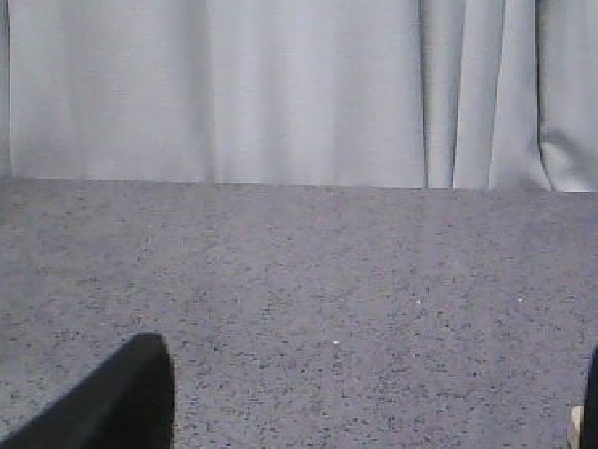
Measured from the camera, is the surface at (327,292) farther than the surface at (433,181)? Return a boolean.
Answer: false
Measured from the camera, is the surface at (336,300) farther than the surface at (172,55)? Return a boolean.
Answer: false
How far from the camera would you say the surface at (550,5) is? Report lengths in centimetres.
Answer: 65.2 centimeters or so.
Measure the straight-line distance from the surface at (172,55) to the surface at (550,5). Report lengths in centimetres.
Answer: About 32.8 centimeters.
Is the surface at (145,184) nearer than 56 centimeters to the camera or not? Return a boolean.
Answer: false
